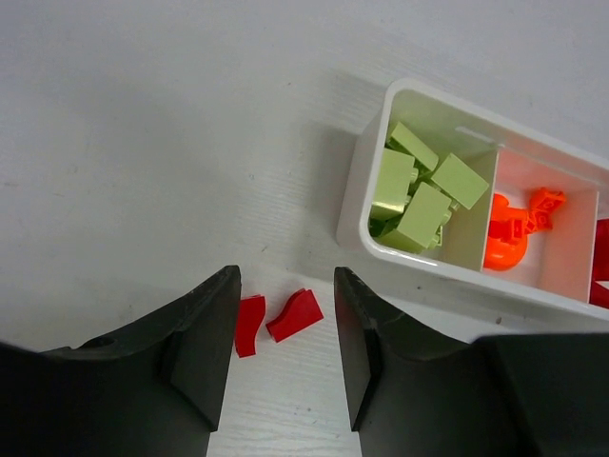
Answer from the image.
Distance from camera to the tray seen at <360, 195>: does it exceed 40 centimeters?
Answer: no
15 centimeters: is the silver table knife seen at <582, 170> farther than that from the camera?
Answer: no silver table knife in this image
